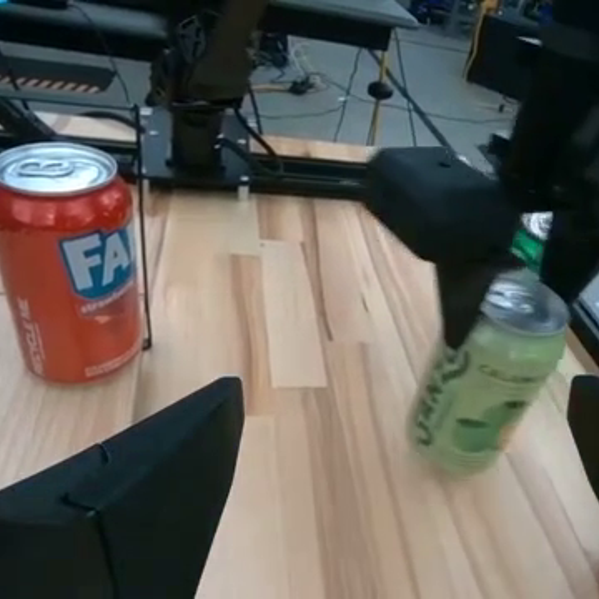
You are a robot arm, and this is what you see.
How far does the orange-red can at <57, 200> sit from the gripper fingertips (centimetres)? Format: JSON
=> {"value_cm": 20.8}
How far does the green can at <486, 376> sit from the gripper fingertips (centimetres)? Format: JSON
=> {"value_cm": 19.0}
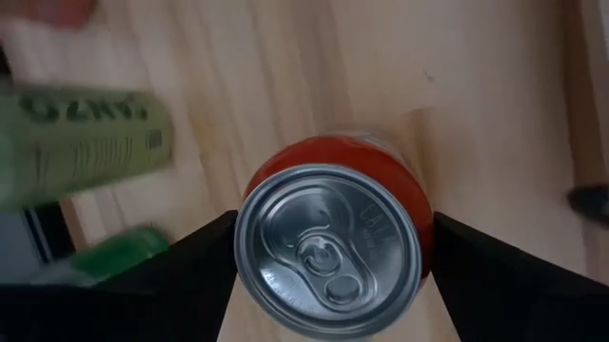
How far does the can at <335, 226> sit from the gripper fingertips (centimetres)? Format: JSON
=> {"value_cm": 2.4}
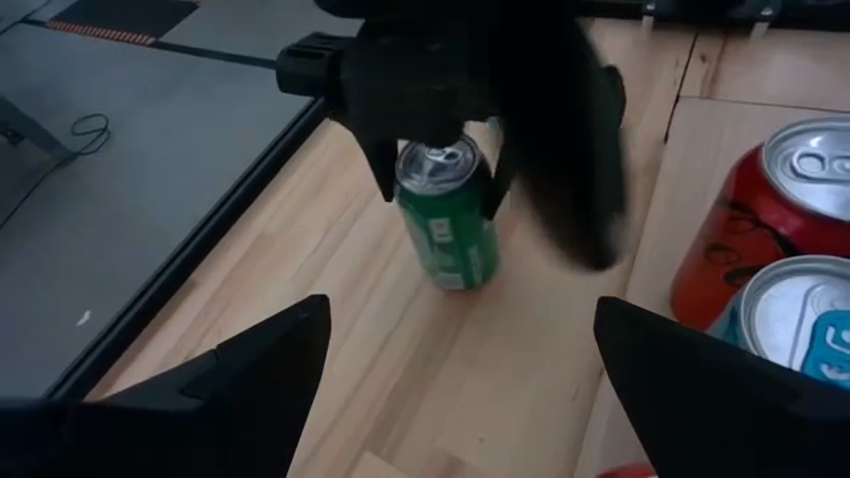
How far does the green can at <444, 177> sit from the gripper fingertips (centimetres)? Format: JSON
=> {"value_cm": 16.3}
